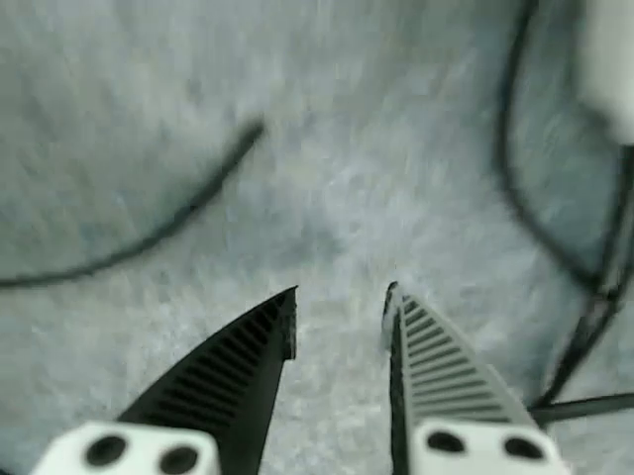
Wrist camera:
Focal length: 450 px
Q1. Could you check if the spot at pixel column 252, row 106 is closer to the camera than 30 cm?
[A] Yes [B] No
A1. [A] Yes

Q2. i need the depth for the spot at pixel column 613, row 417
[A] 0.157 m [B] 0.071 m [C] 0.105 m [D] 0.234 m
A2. [A] 0.157 m

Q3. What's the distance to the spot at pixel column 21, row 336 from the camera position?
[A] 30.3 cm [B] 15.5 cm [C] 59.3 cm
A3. [B] 15.5 cm

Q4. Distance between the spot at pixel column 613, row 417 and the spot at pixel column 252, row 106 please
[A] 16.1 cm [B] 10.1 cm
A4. [A] 16.1 cm

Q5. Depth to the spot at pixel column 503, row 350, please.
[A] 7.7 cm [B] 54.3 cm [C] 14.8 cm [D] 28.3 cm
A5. [C] 14.8 cm

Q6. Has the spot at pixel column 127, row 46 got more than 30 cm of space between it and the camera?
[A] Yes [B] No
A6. [B] No

